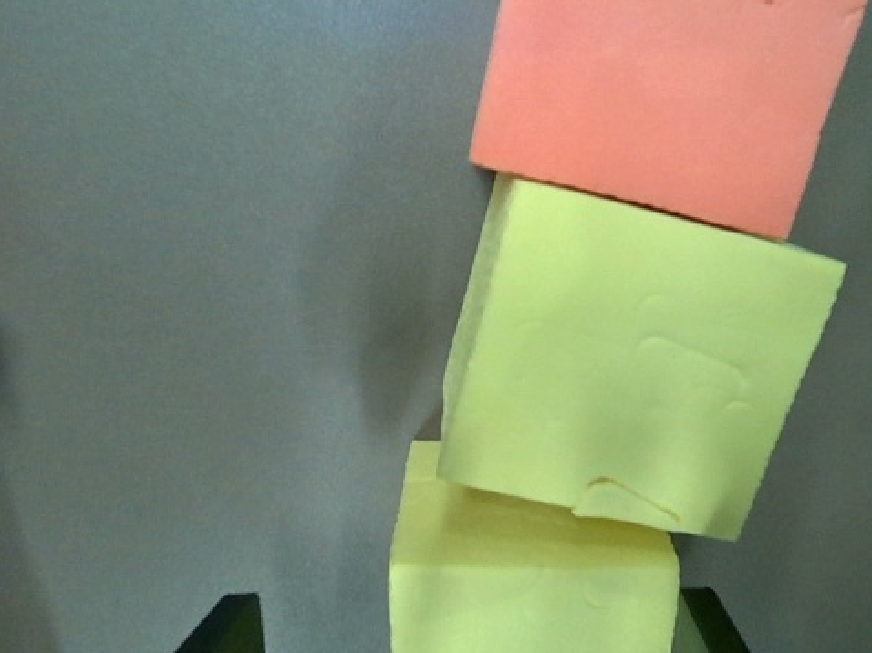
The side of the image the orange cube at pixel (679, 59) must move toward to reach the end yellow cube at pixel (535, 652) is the left.
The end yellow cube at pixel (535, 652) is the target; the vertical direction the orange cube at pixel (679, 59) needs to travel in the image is down.
